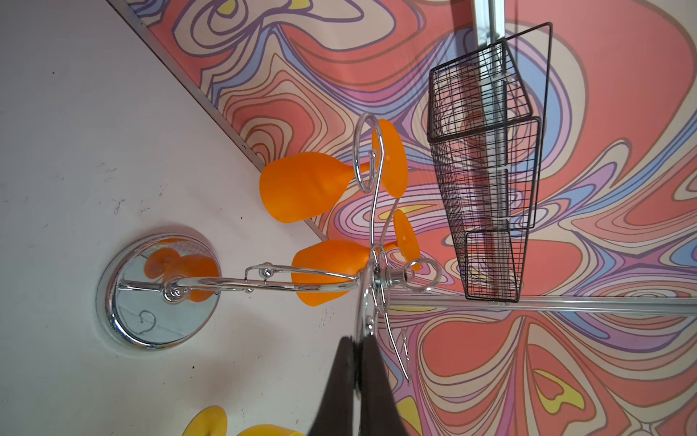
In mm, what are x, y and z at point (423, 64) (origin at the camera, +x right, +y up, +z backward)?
(111, 212, -368)

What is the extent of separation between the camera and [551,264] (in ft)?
2.148

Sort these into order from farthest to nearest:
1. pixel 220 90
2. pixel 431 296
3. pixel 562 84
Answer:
1. pixel 431 296
2. pixel 220 90
3. pixel 562 84

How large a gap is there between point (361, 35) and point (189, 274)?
16.35 inches

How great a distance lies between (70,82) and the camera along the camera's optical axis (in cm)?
29.3

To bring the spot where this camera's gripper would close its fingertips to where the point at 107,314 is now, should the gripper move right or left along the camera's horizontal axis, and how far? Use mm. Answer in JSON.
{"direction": "left", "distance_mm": 285}

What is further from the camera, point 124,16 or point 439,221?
point 439,221

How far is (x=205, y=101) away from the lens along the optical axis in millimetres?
454

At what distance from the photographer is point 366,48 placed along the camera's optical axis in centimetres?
36.4

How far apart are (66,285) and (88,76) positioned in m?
0.239

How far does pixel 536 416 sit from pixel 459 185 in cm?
61.9

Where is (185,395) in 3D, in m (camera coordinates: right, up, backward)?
(-0.240, -0.245, -0.353)

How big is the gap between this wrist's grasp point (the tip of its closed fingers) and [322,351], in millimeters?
617

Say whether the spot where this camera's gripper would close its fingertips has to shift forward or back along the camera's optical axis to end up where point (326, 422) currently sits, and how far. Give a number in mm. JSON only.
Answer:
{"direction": "back", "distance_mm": 34}

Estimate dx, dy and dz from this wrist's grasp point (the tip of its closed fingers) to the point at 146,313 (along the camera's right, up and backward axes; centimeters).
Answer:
(-26.3, -6.9, -22.0)

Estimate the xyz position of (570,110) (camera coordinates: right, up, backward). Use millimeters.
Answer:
(342, 151, -377)

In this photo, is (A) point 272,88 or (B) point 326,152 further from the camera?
(B) point 326,152

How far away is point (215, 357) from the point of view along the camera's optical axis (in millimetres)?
396

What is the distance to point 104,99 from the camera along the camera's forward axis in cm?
31.8

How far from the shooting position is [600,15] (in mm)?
293

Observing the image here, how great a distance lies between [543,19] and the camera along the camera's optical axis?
30.4cm

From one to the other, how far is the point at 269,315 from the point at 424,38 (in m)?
0.532

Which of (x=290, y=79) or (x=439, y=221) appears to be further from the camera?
(x=439, y=221)

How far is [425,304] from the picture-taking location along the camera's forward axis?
0.931 m

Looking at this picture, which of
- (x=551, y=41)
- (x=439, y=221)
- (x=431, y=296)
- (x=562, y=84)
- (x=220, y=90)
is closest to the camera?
(x=551, y=41)

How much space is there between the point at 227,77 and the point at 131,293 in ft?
1.141

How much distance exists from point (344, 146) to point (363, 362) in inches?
18.11
